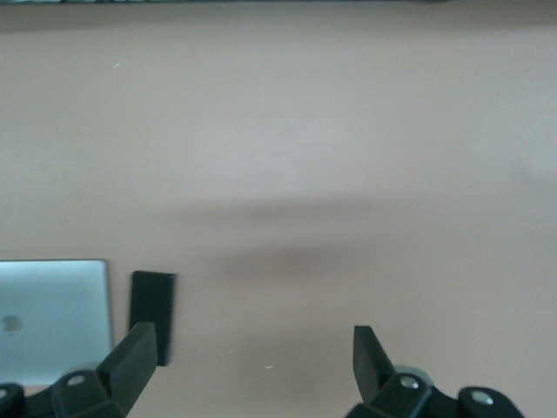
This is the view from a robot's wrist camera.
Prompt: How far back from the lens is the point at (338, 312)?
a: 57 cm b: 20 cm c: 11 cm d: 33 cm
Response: a

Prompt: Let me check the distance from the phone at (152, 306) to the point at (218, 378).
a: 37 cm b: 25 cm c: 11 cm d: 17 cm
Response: d

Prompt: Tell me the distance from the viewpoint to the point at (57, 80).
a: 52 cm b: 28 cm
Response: a

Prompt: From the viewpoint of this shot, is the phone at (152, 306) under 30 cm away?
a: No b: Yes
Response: a

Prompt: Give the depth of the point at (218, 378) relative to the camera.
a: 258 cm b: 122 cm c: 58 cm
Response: c

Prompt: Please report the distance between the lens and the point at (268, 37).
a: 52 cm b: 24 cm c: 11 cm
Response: a

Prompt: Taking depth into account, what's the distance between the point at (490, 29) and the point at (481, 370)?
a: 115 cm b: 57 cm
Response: b

